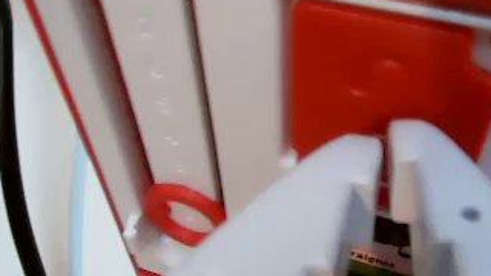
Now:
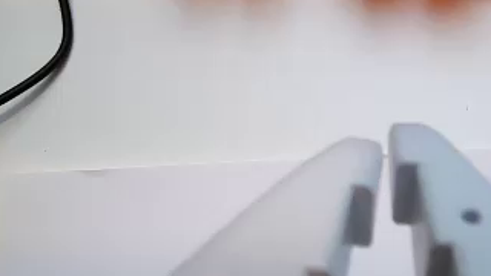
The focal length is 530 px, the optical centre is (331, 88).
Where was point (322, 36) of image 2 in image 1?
out of view
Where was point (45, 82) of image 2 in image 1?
out of view
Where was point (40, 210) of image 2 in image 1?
out of view
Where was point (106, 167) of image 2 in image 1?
out of view
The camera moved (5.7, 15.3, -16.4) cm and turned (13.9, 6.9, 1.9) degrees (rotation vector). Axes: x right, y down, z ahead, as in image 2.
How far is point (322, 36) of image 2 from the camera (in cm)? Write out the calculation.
In image 1: out of view, so can't triangulate
Estimated depth ≈ 25.7 cm
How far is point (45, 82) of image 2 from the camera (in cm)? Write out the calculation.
In image 1: out of view, so can't triangulate
Estimated depth ≈ 25.7 cm
